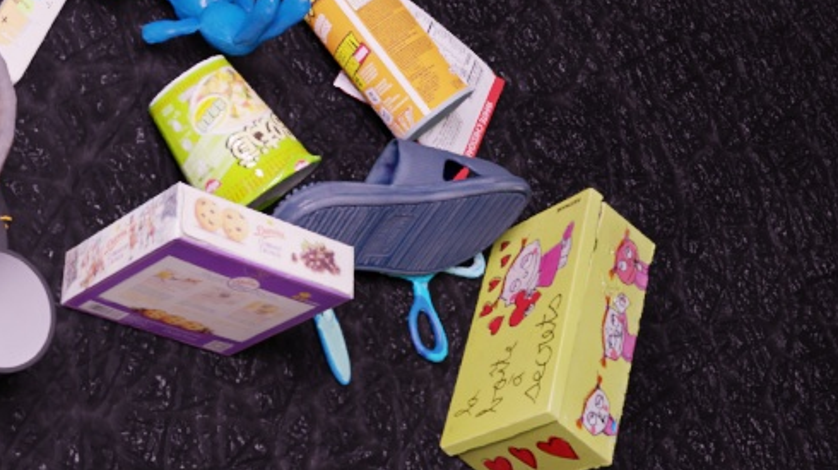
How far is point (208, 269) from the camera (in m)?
1.039
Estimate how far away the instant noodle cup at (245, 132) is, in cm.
116.9
